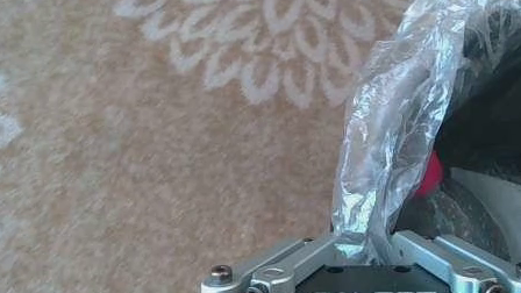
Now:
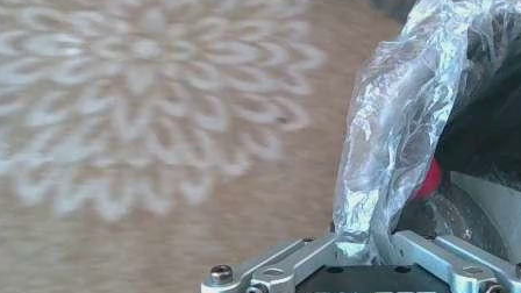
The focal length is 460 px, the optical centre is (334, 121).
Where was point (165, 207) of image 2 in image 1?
[306, 102]
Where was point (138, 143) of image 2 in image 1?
[285, 36]
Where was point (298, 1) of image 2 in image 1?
out of view
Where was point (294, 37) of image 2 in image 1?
out of view
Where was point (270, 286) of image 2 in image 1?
moved
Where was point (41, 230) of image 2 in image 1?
[188, 99]
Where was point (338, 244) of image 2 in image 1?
moved
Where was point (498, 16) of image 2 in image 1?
moved
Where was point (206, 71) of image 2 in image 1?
out of view
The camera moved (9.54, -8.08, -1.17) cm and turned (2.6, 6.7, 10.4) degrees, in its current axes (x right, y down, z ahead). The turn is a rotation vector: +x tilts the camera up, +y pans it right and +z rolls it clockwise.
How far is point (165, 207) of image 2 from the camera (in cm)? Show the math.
Match in image 1: (306, 102)
Lens distortion: small
Corrected for the turn = (306, 102) rotated by (-2.6, -6.7, -10.4) degrees = (251, 133)
Parallax in x = 251 - 165 = 86 px
Pixels from centre = 251 - 334 = -83 px
Depth = (focal length × move right - pixels from centre × move ahead) / parallax = (460 × 9.54 - (-83) × (-1.17)) / 86 = (4388.4 - 97.11) / 86 = 4291.29 / 86 = 49.9 cm
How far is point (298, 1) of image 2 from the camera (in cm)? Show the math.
Match in image 1: out of view, so can't triangulate
Estimated depth ≈ 66.1 cm
